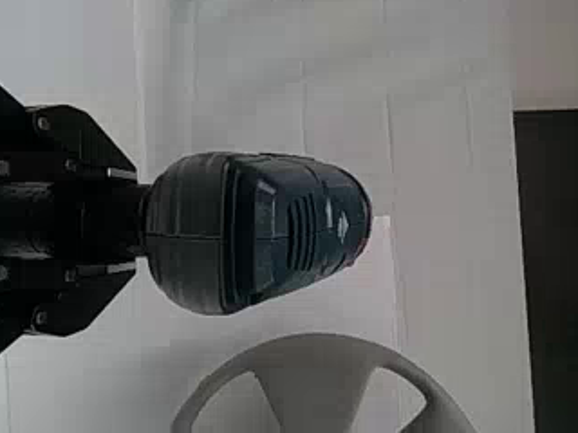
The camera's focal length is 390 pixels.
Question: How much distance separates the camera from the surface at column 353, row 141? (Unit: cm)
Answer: ~104.2 centimetres

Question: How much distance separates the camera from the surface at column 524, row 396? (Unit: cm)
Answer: ~104.4 centimetres

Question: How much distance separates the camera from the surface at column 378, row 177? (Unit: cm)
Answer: ~104.3 centimetres

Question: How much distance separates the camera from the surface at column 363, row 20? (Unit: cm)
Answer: ~106.0 centimetres

